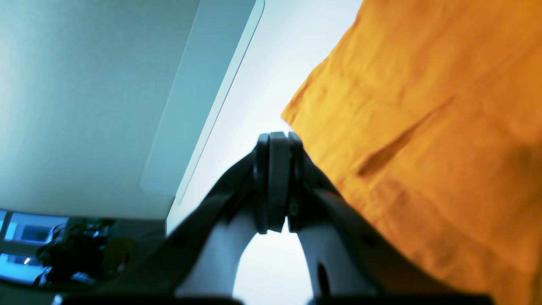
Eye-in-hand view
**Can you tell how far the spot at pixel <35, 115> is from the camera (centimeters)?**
43.0 cm, roughly.

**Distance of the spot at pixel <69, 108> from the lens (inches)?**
17.4 in or so.

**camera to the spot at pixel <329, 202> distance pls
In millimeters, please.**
74 mm or so.

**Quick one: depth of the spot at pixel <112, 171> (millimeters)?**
Somewhere near 529 mm.

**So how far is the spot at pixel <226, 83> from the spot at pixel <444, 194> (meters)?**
Close to 0.431 m.

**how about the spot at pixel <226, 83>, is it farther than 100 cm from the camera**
No

